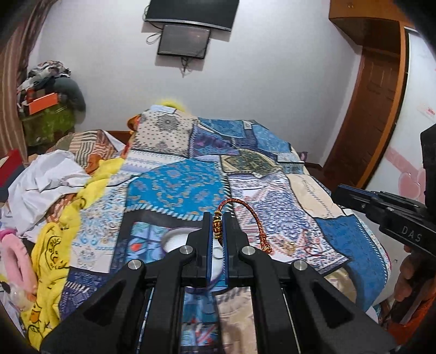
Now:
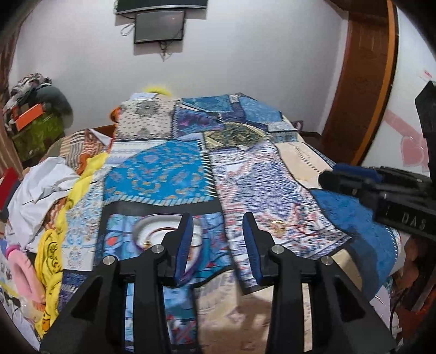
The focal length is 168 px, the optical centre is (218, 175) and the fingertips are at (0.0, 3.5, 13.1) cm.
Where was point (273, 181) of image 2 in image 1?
[286, 209]
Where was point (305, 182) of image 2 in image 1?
[311, 211]
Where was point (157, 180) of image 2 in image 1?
[180, 196]
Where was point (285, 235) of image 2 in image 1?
[294, 254]
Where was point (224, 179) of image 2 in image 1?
[242, 202]
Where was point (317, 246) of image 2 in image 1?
[320, 264]
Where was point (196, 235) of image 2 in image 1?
[218, 249]
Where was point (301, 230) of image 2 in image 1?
[307, 251]
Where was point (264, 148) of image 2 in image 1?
[277, 178]
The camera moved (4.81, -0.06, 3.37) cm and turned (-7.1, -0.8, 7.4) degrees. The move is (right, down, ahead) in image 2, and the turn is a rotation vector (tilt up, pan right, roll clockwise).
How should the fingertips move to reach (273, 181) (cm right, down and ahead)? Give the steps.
Match in image 1: (286, 209)
Lens distortion: too large to triangulate
Depth by eye ≈ 27.7 cm
Right of the camera ≈ 9.4 cm
Down from the camera ≈ 1.0 cm
Offset = (right, down, depth) - fingertips = (9.4, 1.0, 27.7) - (0.0, 3.5, 13.1) = (9.4, -2.5, 14.6) cm
Between the fingers? no
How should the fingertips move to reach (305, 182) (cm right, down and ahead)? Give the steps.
Match in image 1: (311, 211)
Lens distortion: too large to triangulate
Depth by eye ≈ 30.5 cm
Right of the camera ≈ 17.4 cm
Down from the camera ≈ 1.3 cm
Offset = (right, down, depth) - fingertips = (17.4, 1.3, 30.5) - (0.0, 3.5, 13.1) = (17.4, -2.2, 17.4) cm
Between the fingers? no
